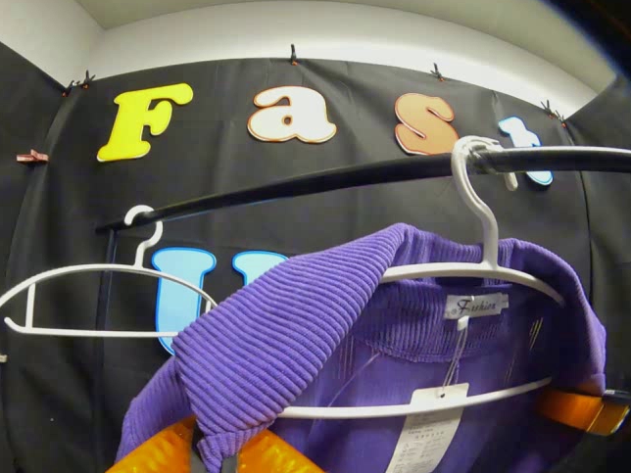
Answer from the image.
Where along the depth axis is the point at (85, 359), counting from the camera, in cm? about 57.7 cm
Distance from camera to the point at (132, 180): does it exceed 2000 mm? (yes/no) no
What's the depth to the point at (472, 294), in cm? about 18.5 cm
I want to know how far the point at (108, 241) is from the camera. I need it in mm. about 400 mm
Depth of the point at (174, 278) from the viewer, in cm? about 39.5 cm
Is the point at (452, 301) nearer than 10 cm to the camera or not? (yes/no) no
